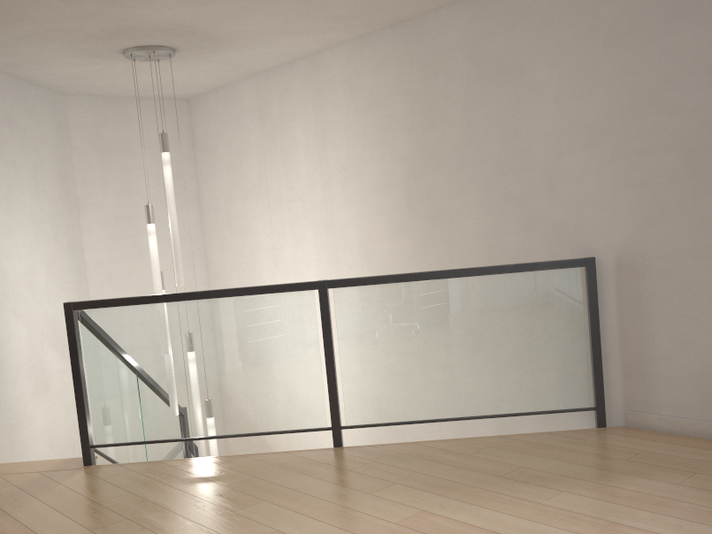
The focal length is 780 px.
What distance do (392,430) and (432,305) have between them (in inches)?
73.6

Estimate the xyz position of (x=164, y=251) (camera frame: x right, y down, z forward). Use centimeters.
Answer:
(-187, -15, 776)

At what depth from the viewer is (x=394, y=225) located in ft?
19.2

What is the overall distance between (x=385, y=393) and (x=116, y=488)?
5.20 feet

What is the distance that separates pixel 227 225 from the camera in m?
7.66

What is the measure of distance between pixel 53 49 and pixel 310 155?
206 centimetres

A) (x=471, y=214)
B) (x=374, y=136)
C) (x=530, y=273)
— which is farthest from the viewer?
(x=374, y=136)

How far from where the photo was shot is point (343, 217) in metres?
6.30

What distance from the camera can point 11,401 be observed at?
580cm

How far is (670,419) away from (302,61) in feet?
13.1

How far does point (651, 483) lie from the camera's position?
355 centimetres

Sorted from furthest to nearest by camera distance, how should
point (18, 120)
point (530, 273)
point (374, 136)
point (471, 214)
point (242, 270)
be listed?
point (242, 270) → point (18, 120) → point (374, 136) → point (471, 214) → point (530, 273)

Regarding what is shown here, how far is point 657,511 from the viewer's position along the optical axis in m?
3.22

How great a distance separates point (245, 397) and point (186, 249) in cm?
349

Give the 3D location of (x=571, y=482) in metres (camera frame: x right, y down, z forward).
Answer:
(1.03, 1.03, 3.67)

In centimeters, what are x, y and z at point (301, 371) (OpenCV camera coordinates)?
(-33, 63, 467)

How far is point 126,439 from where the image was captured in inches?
189

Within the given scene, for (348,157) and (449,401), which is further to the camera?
(348,157)

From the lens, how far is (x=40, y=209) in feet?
21.4

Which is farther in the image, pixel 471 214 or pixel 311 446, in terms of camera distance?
pixel 311 446

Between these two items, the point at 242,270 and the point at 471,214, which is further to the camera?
the point at 242,270

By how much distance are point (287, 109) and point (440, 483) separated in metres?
3.87

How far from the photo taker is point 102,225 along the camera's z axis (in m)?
7.37
